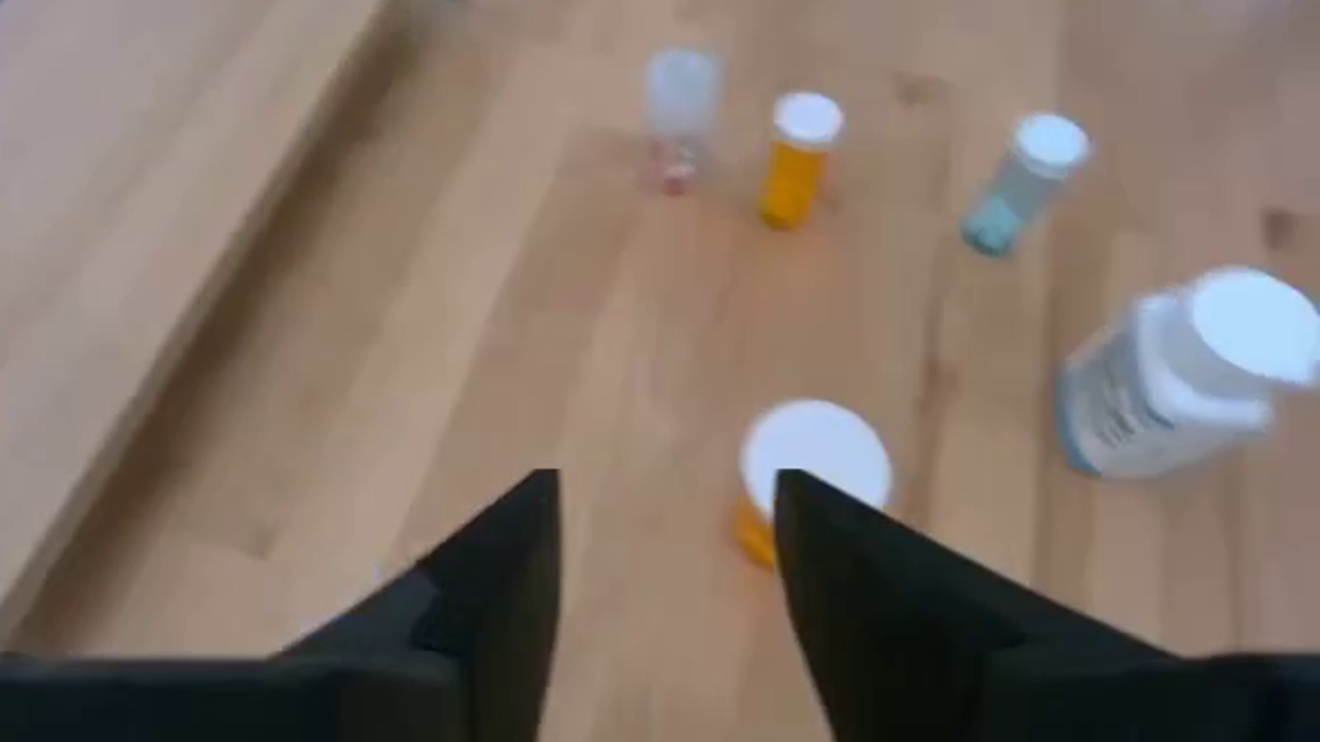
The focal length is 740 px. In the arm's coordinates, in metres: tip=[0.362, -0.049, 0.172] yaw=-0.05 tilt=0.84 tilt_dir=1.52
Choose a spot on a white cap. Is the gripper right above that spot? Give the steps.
White cap: pixel (813, 435)
Spot straight below the gripper: (625, 658)
Error right in the image ≈ 0.057 m
Error up in the image ≈ 0.057 m
Image right, in the arm's axes = (cos(yaw), sin(yaw)) = (cos(-0.05), sin(-0.05)) = (0.999, -0.050)
Image up, in the arm's axes = (-sin(yaw), cos(yaw)) = (0.050, 0.999)
Move = error right * image right + error up * image up = 0.057 * (0.999, -0.050) + 0.057 * (0.050, 0.999) = (0.060, 0.054) m
New position = tip + move = (0.362, -0.049) + (0.060, 0.054) = (0.422, 0.005) m
Length of the move = sqrt(0.060^2 + 0.054^2) = 0.081 m
Lined up (within 0.02 m)? 0.081 >= 0.02, so no
